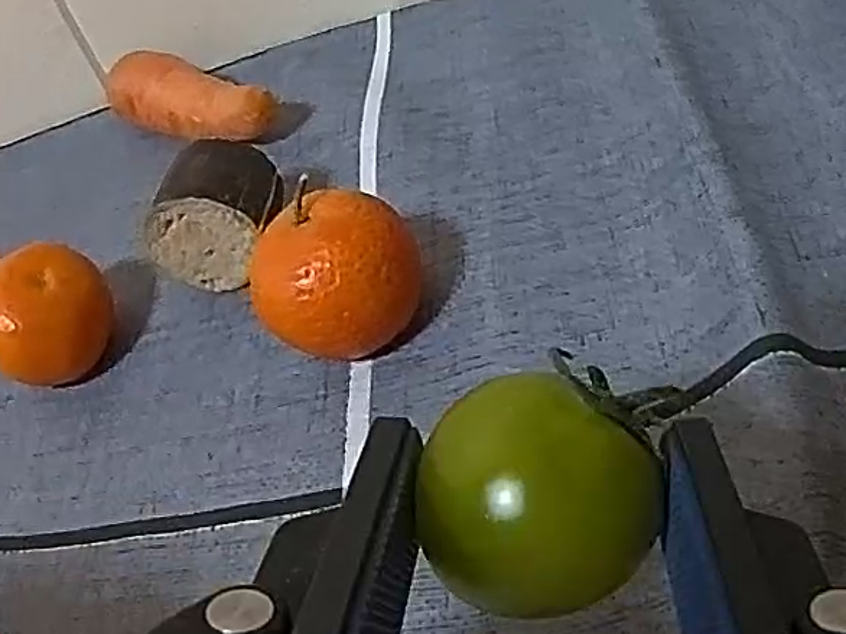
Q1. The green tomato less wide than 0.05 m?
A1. yes

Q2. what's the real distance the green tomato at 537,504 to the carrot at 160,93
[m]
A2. Around 0.248 m, point to point.

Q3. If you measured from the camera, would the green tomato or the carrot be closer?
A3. Looks like the green tomato.

